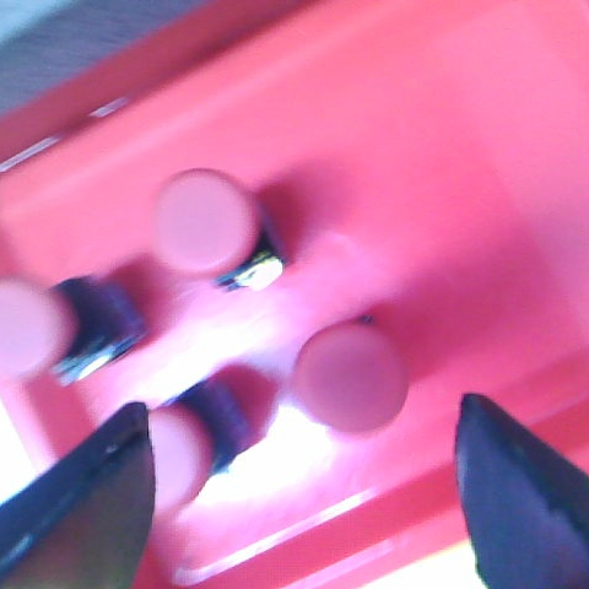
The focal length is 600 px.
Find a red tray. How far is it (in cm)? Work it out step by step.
Location: (470, 171)
Opposite edges: (273, 26), (461, 535)
Span in the image = sqrt((461 - 273)^2 + (535 - 26)^2) = 543 px
Physical span ≈ 23.4 cm
Depth = focal length * physical span / span in the image = 600 * 23.4 / 543 = 25.9 cm
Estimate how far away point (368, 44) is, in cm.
27.8
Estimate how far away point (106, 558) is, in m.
0.089
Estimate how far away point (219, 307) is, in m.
0.279
